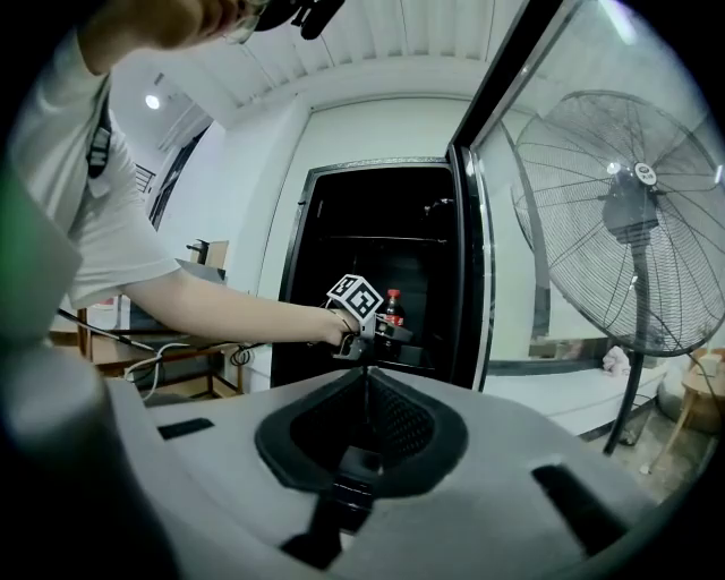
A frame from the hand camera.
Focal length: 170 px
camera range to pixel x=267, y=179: 103.6 centimeters.
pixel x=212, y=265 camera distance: 91.5 centimeters.
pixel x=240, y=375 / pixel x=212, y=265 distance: 74.6 centimeters.
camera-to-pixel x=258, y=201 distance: 100.3 centimeters.
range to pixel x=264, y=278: 106.4 centimeters.
